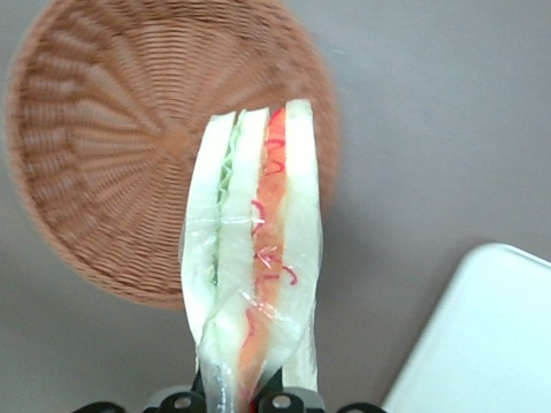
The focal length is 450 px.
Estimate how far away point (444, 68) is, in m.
0.388
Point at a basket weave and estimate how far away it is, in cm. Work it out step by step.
Position in the image: (159, 44)
Opposite edges: (31, 212), (299, 25)
Apparent size = √((299 - 31)² + (212 - 25)²) = 327 px
True size ≈ 28.6 cm
Depth = focal length · true size / apparent size = 450 · 28.6 / 327 = 39.4 cm
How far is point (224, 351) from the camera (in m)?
0.134
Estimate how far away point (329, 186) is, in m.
0.365
